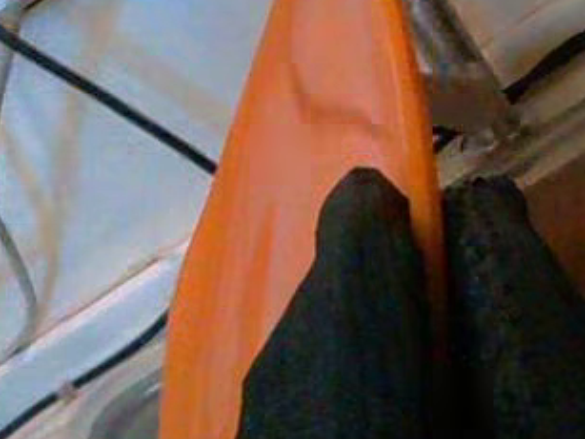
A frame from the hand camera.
Looking through the camera, point (x=229, y=165) is about 9.0 inches away.
Of point (x=517, y=58) and point (x=410, y=298), the more distant from the viewpoint is point (x=517, y=58).
Looking through the camera, point (x=551, y=336) is about 2.6 inches away.
